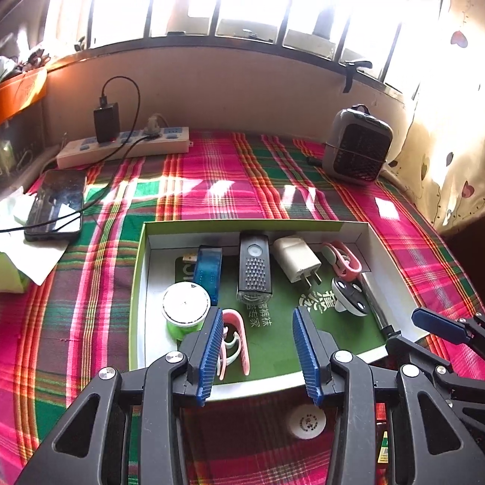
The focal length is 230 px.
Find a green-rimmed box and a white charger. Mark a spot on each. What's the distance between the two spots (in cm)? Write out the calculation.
Green-rimmed box: pixel (160, 266), depth ≈ 19.8 cm
White charger: pixel (293, 253), depth ≈ 21.2 cm
Offset across the image ≈ 12.3 cm
Depth offset = 21.2 - 19.8 = 1.4 cm
Distance = sqrt(offset across the image^2 + depth offset^2) = sqrt(12.3^2 + 1.4^2) = 12.4 cm
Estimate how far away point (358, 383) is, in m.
0.062
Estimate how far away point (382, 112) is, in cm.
45.8
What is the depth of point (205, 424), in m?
0.123
